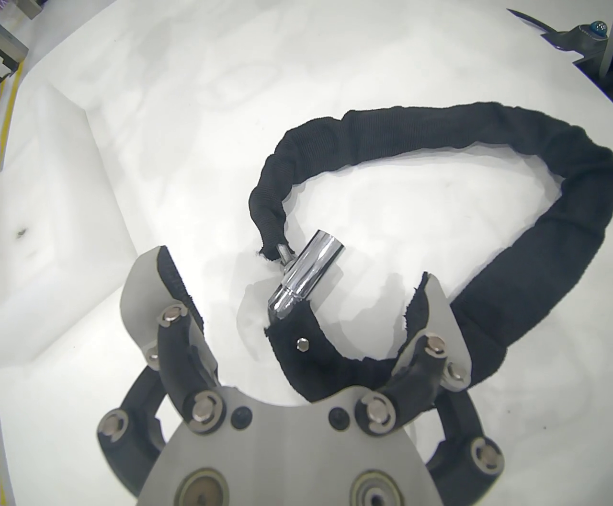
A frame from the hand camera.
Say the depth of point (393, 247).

About 146 mm

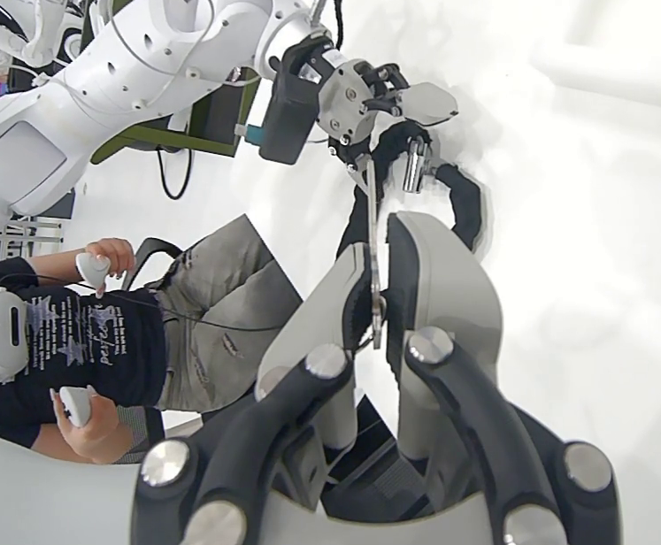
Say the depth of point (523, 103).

About 346 mm

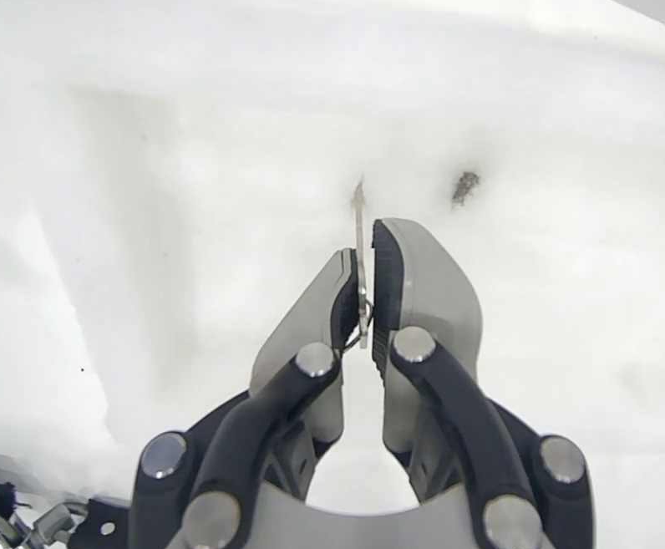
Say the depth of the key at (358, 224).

About 170 mm

